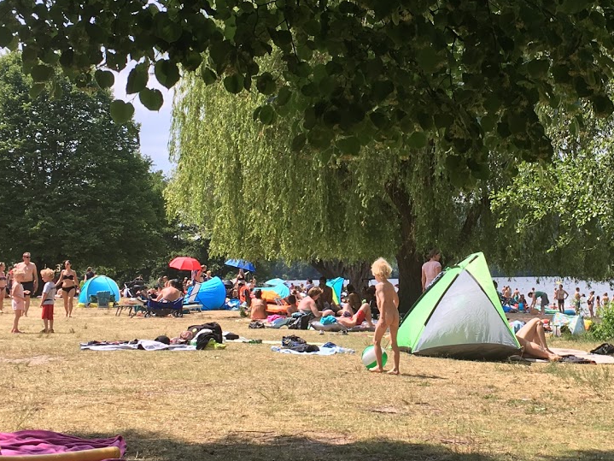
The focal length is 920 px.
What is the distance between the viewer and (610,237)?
2257 centimetres

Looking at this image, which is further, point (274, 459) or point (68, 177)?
point (68, 177)

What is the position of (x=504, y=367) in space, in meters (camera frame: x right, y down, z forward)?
(2.94, 2.04, 13.55)

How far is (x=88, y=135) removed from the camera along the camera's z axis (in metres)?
49.9

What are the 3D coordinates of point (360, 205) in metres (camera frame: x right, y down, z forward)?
(1.33, -0.60, 22.53)

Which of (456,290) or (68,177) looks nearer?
(456,290)

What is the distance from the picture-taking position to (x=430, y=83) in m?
5.40

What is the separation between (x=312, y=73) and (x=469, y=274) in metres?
10.3

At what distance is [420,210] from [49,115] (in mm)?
31268

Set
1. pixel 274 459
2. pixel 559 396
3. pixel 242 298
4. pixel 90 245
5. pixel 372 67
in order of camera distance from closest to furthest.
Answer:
pixel 372 67
pixel 274 459
pixel 559 396
pixel 242 298
pixel 90 245

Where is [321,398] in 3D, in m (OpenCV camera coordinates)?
(0.18, 1.82, 10.13)

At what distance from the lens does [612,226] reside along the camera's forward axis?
15.5m

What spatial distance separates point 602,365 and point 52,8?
10.3 m

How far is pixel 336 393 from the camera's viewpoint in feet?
35.0

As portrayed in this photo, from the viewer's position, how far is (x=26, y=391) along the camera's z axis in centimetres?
1075

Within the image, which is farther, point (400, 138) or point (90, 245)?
point (90, 245)

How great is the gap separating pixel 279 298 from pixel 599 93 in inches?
1168

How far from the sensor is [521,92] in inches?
207

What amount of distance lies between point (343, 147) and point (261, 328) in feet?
60.6

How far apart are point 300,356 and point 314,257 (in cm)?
845

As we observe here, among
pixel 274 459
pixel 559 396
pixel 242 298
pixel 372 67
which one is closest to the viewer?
pixel 372 67

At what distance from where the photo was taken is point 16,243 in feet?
159

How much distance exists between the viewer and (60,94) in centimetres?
661
